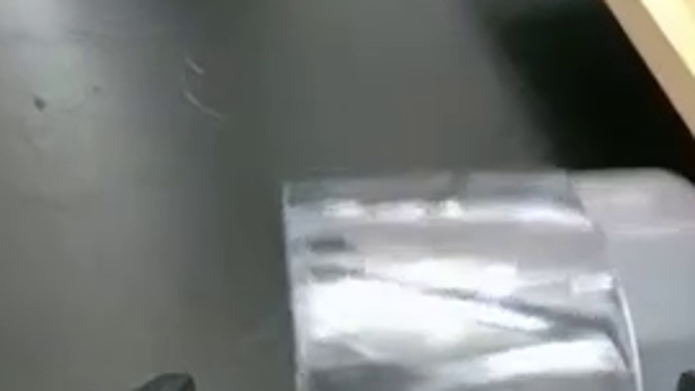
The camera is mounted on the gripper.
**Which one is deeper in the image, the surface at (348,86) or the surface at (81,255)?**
surface at (348,86)

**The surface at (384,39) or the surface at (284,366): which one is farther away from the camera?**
surface at (384,39)

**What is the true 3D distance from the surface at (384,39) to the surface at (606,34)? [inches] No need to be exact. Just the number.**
3

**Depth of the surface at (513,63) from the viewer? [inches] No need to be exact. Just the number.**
10

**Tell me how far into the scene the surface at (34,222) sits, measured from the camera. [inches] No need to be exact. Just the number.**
9

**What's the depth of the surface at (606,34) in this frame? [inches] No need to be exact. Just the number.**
10

